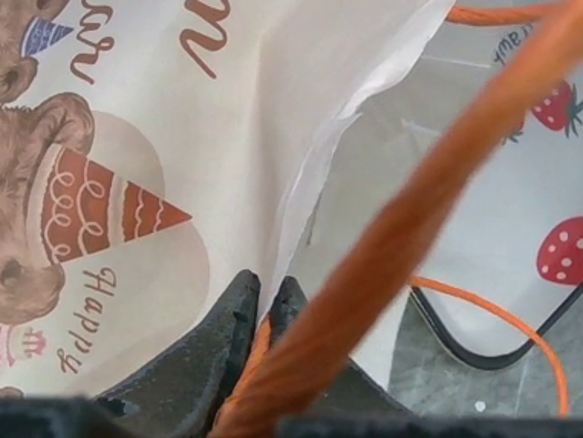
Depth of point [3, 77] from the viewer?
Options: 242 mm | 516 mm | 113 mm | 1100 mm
242 mm
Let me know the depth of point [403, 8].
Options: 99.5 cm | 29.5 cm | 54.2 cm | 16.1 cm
16.1 cm
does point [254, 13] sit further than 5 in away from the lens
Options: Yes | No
Yes
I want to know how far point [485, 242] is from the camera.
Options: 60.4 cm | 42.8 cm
42.8 cm
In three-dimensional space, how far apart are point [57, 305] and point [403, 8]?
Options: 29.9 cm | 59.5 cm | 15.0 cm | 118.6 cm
15.0 cm
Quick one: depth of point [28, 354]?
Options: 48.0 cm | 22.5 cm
22.5 cm
